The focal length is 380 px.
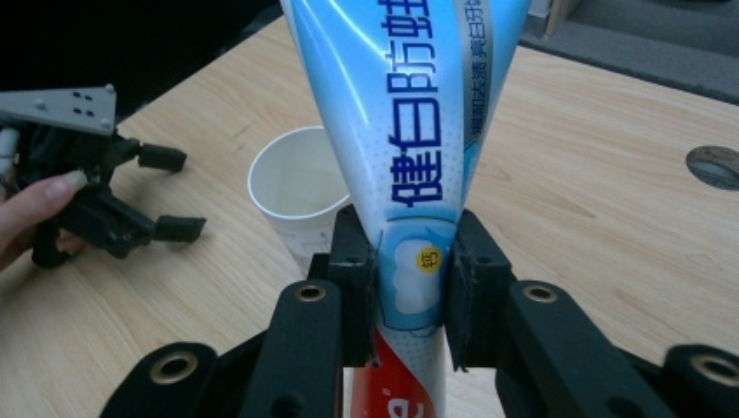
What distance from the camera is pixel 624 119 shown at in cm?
35.8

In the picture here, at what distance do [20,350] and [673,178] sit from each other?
21.41 inches

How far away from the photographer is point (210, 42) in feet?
4.609

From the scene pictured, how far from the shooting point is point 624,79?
0.390 meters

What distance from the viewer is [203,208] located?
36.3 cm

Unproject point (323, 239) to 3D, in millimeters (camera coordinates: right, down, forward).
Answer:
(-28, 19, 231)

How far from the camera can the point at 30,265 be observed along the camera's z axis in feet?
1.128

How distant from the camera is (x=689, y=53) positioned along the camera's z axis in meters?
1.338

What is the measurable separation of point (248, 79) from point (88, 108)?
234 mm

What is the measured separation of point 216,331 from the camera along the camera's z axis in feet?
0.926

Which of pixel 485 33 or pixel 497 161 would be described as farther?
pixel 497 161

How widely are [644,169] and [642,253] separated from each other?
8.7cm

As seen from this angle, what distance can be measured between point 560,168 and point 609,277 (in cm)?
10.7

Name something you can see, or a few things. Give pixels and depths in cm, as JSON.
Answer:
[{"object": "tube", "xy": [410, 175], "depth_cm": 7.9}, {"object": "mug", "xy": [298, 195], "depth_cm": 28.3}]

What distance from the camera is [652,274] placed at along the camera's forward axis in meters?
0.267

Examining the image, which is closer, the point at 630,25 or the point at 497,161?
the point at 497,161

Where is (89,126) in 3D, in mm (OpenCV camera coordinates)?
(-190, -56, 256)

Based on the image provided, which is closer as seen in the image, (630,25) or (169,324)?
(169,324)
